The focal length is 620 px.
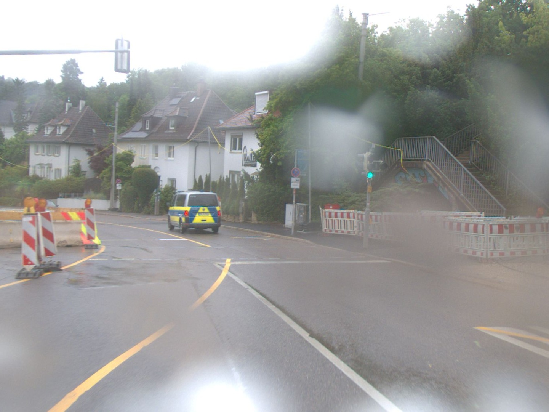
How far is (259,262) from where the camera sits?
1654 centimetres

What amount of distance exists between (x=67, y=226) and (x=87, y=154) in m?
60.6

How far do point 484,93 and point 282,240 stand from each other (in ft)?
40.3

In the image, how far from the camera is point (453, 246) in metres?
18.3

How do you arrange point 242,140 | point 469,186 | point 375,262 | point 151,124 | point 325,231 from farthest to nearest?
point 151,124 → point 242,140 → point 325,231 → point 469,186 → point 375,262

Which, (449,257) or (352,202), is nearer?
(449,257)

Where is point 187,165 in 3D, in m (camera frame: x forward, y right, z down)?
(53.48, -7.54, -3.34)

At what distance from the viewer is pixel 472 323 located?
8.57 m

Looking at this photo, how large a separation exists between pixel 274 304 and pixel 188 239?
16.3m

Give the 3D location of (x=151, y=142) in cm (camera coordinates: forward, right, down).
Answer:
(5864, -1165, -572)

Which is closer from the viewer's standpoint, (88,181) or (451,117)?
(451,117)

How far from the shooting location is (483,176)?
2523 cm

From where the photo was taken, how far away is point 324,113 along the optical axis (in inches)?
1131

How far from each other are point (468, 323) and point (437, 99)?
2224 cm

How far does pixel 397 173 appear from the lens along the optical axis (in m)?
28.4

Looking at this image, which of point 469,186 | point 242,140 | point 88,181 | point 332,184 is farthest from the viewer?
point 88,181

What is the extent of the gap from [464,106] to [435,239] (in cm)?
1037

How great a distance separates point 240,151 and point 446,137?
20111 millimetres

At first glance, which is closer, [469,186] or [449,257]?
[449,257]

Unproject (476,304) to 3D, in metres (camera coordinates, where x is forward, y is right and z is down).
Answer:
(10.13, 3.34, 1.55)

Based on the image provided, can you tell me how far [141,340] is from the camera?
23.3 ft

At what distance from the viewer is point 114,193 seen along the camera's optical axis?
57.6 metres

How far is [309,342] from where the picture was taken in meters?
7.13
